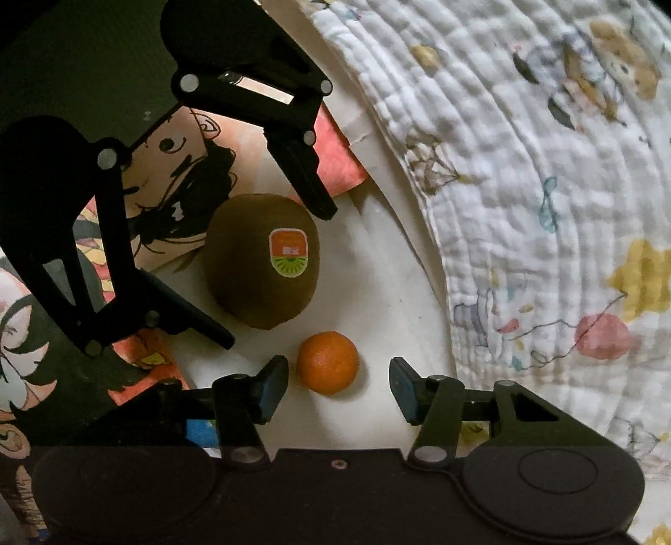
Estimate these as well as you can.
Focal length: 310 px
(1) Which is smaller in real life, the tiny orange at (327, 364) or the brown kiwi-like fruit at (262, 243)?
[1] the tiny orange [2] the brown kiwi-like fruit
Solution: [1] the tiny orange
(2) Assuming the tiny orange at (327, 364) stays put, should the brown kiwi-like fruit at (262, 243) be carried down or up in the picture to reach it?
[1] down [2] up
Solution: [1] down
